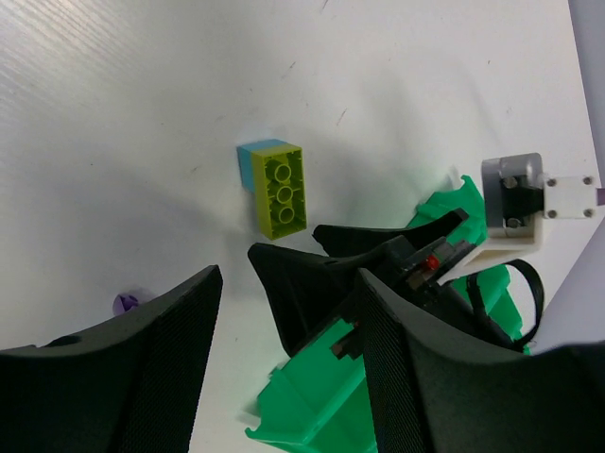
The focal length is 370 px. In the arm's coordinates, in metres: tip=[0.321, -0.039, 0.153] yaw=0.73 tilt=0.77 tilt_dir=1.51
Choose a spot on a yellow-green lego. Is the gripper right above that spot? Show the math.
Yellow-green lego: pixel (278, 175)
Going straight down, the gripper lands at: (177, 191)
Offset right in the image ≈ 0.062 m
Offset up in the image ≈ 0.011 m
Image right, in the arm's axes = (cos(yaw), sin(yaw)) = (cos(0.73), sin(0.73)) = (0.745, 0.667)
Image up, in the arm's axes = (-sin(yaw), cos(yaw)) = (-0.667, 0.745)
Move = offset right × image right + offset up × image up = 0.062 × (0.745, 0.667) + 0.011 × (-0.667, 0.745) = (0.039, 0.050) m
Target = tip + move = (0.321, -0.039) + (0.039, 0.050) = (0.360, 0.011) m
Distance to move = √(0.039² + 0.050²) = 0.063 m
Lined up (within 0.02 m)? 0.063 ≥ 0.02, so no
